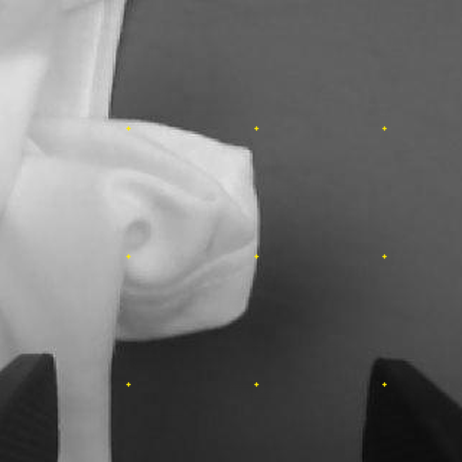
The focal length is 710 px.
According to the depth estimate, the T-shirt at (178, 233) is 14 centimetres from the camera.
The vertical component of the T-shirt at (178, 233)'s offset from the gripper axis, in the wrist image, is 2 centimetres up.
